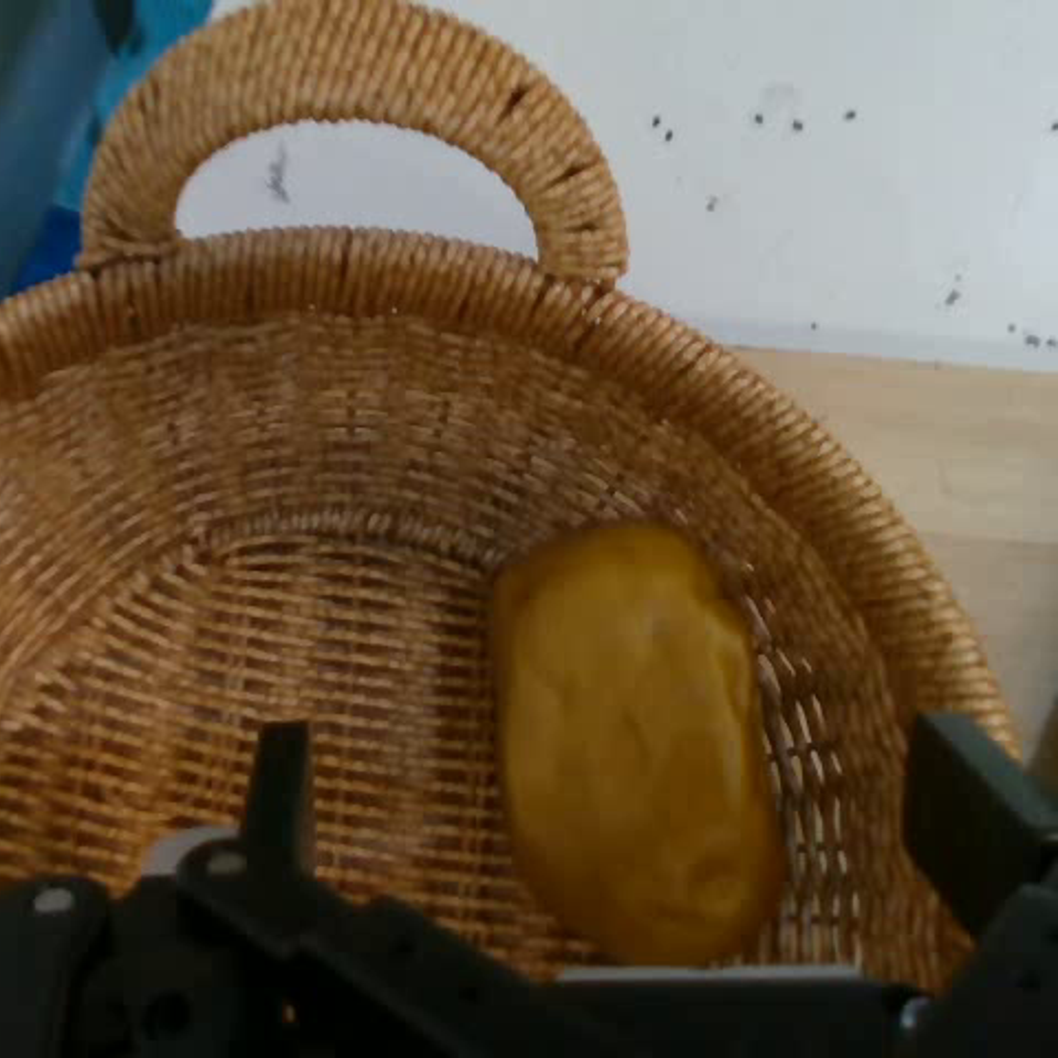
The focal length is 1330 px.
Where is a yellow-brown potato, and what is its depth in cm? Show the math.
Location: (629, 739)
Edges: (502, 770), (763, 727)
Size in pixels = sqrt((763 - 502)^2 + (770 - 727)^2) = 265 px
Physical size ≈ 5.2 cm
Distance = focal length * physical size / size in pixels = 1330 * 5.2 / 265 = 26.1 cm
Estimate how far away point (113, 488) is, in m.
0.322
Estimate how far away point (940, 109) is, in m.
0.381
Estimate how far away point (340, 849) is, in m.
0.310
